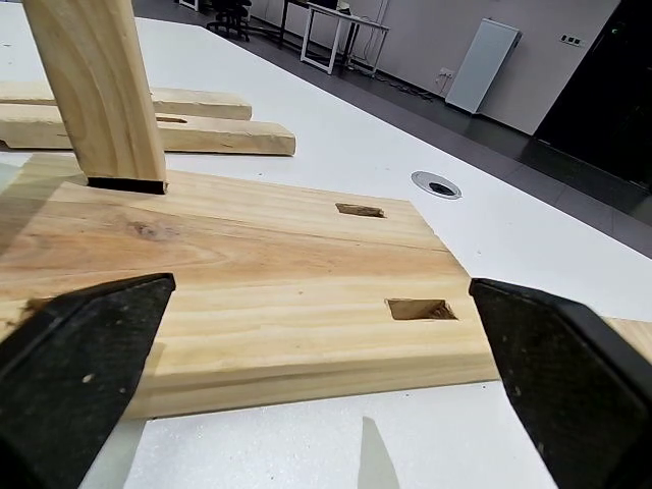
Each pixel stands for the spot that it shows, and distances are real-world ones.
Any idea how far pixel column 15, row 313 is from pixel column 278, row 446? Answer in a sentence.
Pixel column 15, row 313 and pixel column 278, row 446 are 10.1 centimetres apart.

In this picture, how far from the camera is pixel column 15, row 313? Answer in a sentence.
Along the camera's viewing axis, pixel column 15, row 313 is 10.4 centimetres out.

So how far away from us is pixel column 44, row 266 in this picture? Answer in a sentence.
From the look of it, pixel column 44, row 266 is 12.0 centimetres from the camera.

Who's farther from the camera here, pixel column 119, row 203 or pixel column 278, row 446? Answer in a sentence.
Of pixel column 119, row 203 and pixel column 278, row 446, the more remote from the camera is pixel column 119, row 203.

